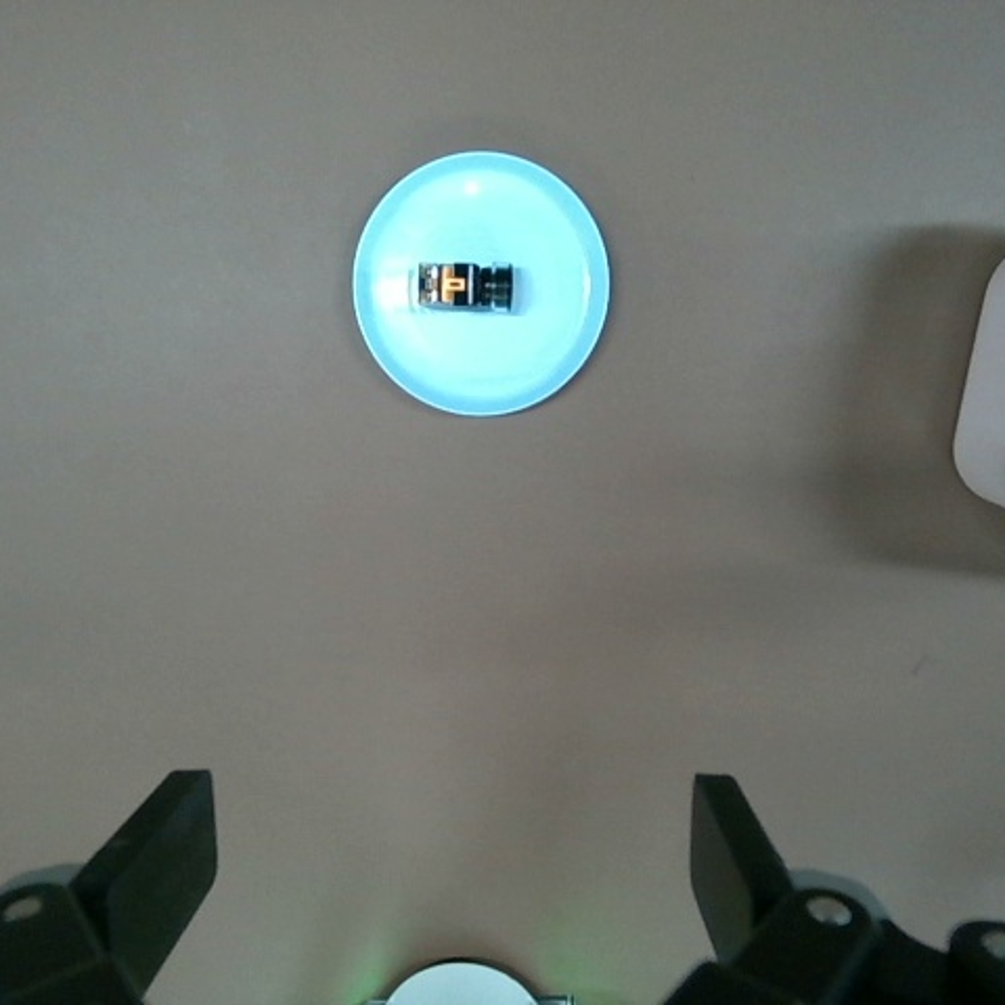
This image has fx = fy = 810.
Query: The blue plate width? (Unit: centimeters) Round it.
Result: 19
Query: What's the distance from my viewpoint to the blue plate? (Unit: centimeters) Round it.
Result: 59
